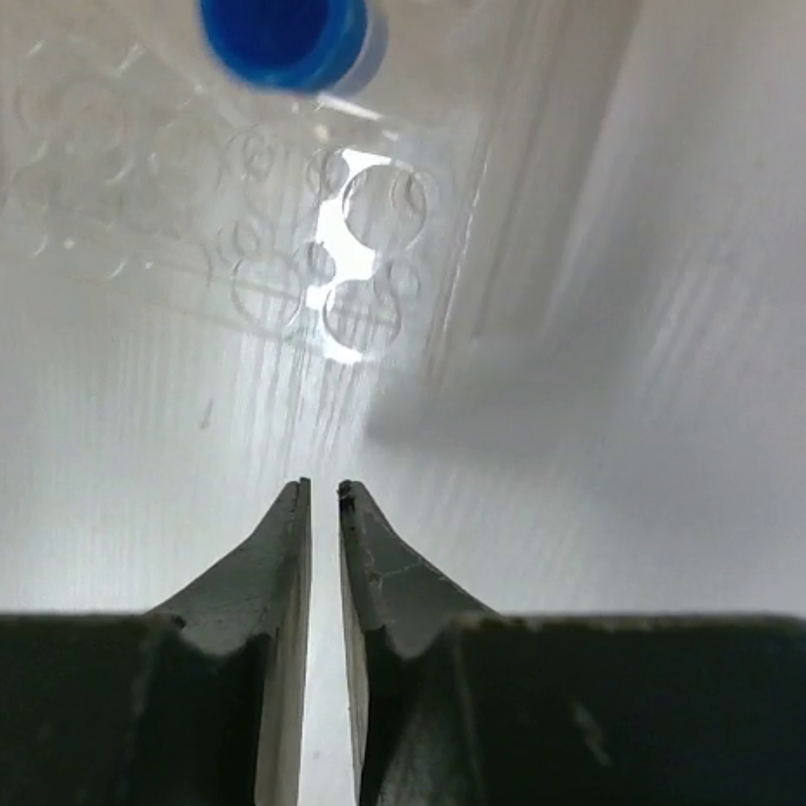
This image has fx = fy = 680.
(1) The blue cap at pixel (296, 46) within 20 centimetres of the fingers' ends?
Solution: yes
